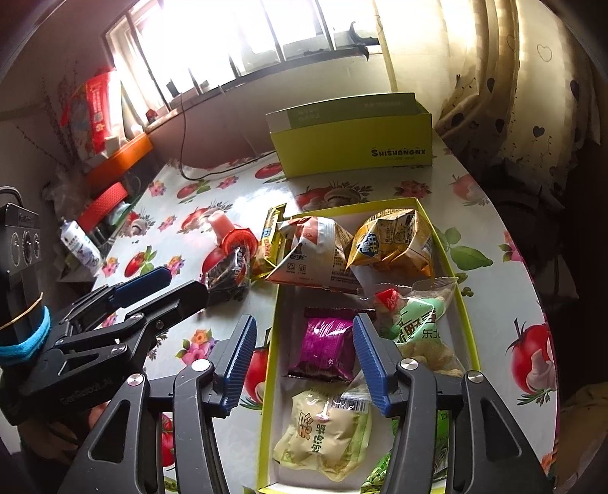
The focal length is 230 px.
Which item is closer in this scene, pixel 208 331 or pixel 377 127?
pixel 208 331

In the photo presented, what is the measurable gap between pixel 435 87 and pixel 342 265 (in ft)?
1.48

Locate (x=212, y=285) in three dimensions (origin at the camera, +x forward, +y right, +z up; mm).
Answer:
(259, -106, -31)

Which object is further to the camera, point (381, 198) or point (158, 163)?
point (158, 163)

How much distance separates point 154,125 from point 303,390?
3.006ft

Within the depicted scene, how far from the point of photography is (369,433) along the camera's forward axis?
0.12m

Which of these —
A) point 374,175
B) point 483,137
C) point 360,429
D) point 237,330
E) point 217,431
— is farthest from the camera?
point 483,137

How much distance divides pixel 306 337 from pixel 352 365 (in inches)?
1.62

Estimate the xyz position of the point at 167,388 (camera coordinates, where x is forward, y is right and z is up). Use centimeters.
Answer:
(6.6, -5.0, -4.8)

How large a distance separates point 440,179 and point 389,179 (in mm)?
85

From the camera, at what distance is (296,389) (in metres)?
0.17

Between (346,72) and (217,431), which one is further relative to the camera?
(346,72)

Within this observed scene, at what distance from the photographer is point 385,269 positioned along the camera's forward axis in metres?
0.19

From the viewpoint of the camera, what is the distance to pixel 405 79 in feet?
1.16

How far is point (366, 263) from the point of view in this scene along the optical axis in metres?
0.18

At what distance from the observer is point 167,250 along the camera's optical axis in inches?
14.96

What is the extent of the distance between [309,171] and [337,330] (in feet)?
1.04

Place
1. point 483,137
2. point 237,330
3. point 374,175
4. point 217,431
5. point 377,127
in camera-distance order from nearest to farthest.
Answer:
point 237,330 → point 217,431 → point 377,127 → point 374,175 → point 483,137

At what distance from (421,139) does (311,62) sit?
0.40 metres

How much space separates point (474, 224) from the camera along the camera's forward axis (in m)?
0.23

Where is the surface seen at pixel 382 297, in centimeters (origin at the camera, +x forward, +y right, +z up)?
(16.8, 5.9, -2.9)

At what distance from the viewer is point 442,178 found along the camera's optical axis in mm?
309

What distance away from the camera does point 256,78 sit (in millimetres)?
504
